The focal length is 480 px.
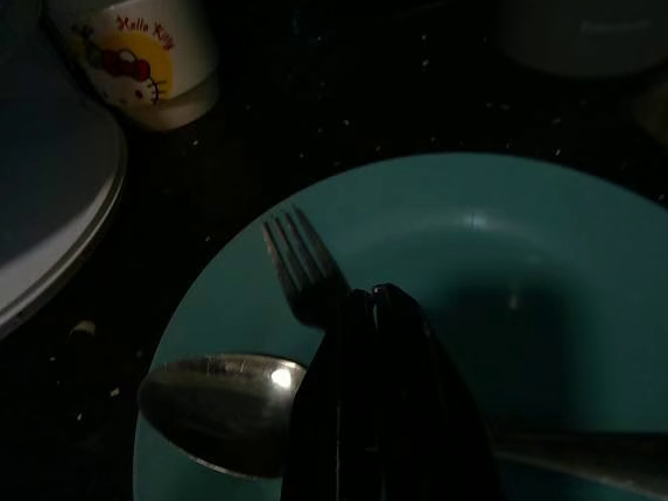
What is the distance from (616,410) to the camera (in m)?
0.154

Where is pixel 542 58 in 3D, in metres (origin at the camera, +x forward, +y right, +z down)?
(0.290, 0.127, -0.118)

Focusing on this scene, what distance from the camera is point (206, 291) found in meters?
0.199

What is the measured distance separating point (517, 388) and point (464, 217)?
0.259ft

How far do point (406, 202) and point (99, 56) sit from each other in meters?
0.204

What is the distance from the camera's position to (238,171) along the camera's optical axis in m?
0.279

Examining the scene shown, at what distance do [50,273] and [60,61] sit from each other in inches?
6.00

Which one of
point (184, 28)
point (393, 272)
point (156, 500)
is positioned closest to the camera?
point (156, 500)

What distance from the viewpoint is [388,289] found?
0.101 m

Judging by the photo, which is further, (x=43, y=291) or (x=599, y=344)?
(x=43, y=291)

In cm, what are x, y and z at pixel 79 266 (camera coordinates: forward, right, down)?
(24.9, -13.3, 0.8)

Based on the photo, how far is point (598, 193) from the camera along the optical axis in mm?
197

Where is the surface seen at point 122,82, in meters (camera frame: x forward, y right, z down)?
(0.291, -0.130, -0.103)

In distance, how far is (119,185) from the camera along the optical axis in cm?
27.1

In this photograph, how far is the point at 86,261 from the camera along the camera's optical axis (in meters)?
0.253

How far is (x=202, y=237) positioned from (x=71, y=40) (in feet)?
0.483

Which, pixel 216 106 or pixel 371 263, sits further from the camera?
pixel 216 106

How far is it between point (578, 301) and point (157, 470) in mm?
161

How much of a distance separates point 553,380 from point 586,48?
0.695ft

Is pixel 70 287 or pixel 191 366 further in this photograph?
pixel 70 287

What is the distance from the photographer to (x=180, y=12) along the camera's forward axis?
11.05 inches

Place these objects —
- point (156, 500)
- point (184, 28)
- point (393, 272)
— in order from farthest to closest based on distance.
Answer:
point (184, 28), point (393, 272), point (156, 500)

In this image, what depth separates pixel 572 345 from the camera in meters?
0.171
